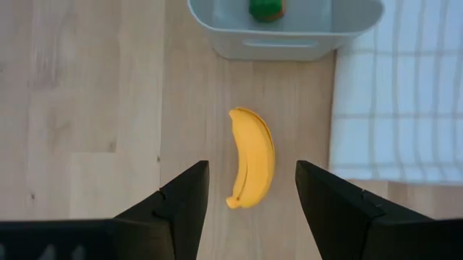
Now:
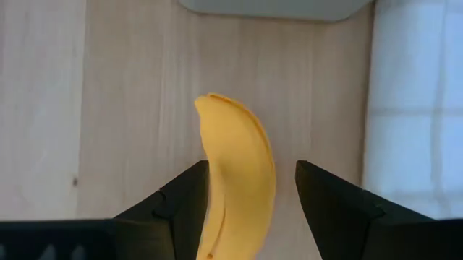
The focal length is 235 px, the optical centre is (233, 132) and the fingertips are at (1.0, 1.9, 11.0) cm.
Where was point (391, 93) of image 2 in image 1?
[345, 105]
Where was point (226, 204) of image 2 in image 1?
[247, 169]
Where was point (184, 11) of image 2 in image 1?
[220, 58]
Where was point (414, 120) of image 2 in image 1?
[359, 122]
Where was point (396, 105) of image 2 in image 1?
[348, 113]
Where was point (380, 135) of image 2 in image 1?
[339, 130]
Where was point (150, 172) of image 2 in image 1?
[201, 154]
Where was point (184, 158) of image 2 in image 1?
[221, 145]
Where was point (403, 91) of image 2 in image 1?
[351, 104]
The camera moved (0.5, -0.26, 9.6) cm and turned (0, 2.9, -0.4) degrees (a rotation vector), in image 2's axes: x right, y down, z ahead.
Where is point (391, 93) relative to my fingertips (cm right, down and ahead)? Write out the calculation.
In image 1: (345, 105)
Lens distortion: small
Corrected for the turn = (345, 105) rotated by (0, -2.9, 0.4) degrees = (331, 106)
Disparity in x = 331 - 391 = -60 px
Pixels from centre = 331 - 233 = 98 px
Depth = (focal length * move right - pixels from centre * move ahead) / disparity = (235 * 0.5 - 98 * 9.6) / (-60) = (117.5 - 940.8) / (-60) = -823.3 / (-60) = 13.7 cm
Right of the camera = (x - centre x) * depth / focal length = (391 - 233) * 13.7 / 235 = 9.2 cm
Down from the camera = (y - centre y) * depth / focal length = (93 - 132) * 13.7 / 235 = -2.3 cm
From the fingertips = (right, down, depth) - fingertips = (9.2, -2.3, 13.7) - (1.0, 1.9, 11.0) = (8.2, -4.2, 2.7) cm
Would the fingertips close on that exact spot? no
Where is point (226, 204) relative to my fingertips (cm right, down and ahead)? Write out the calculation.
In image 1: (247, 169)
Lens distortion: small
Corrected for the turn = (247, 169) rotated by (0, -2.9, 0.4) degrees = (235, 169)
Disparity in y = 169 - 204 = -35 px
Pixels from centre = 169 - 132 = 37 px
Depth = (focal length * move down - pixels from centre * move ahead) / disparity = (235 * (-0.26) - 37 * 9.6) / (-35) = (-61.1 - 355.2) / (-35) = -416.3 / (-35) = 11.9 cm
Right of the camera = (x - centre x) * depth / focal length = (226 - 233) * 11.9 / 235 = -0.4 cm
Down from the camera = (y - centre y) * depth / focal length = (204 - 132) * 11.9 / 235 = 3.6 cm
From the fingertips = (right, down, depth) - fingertips = (-0.4, 3.6, 11.9) - (1.0, 1.9, 11.0) = (-1.4, 1.7, 0.9) cm
Would the fingertips close on that exact spot? no
